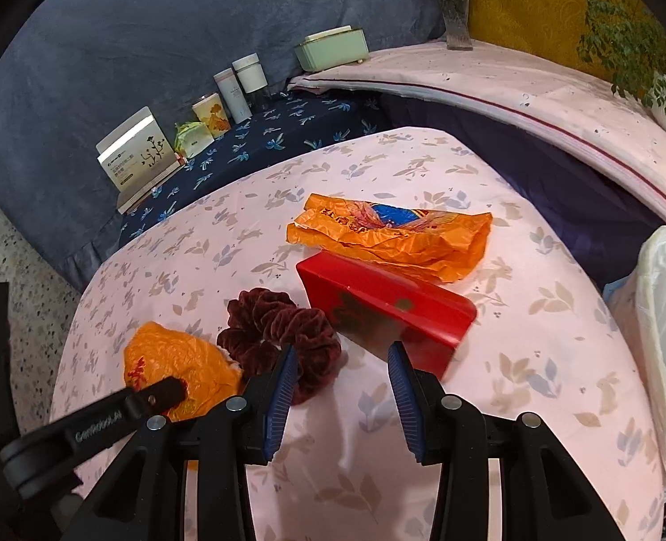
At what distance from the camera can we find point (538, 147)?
1.143 ft

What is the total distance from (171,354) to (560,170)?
584 millimetres

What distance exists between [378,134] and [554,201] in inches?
15.14

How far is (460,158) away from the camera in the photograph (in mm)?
254

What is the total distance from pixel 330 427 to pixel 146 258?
0.33 m

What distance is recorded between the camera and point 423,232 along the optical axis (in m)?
0.17

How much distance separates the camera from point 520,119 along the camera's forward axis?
10.05 inches

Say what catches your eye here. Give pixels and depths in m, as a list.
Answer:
- red box [385, 305]: 0.113 m
- dark red velvet scrunchie [283, 331]: 0.154 m
- mint green box [332, 49]: 0.589 m

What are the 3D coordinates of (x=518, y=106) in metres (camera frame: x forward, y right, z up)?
(0.252, 0.239, 0.219)

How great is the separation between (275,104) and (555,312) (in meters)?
0.92

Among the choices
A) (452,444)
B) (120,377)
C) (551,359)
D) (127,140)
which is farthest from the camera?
(127,140)

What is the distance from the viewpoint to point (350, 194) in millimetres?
259

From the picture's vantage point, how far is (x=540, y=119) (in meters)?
0.23

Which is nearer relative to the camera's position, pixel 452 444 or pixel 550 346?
pixel 452 444

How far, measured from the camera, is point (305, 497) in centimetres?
11.0

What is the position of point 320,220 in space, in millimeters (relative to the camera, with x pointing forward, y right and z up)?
(187, -9, 34)

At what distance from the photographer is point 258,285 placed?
219mm

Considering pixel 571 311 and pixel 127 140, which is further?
pixel 127 140
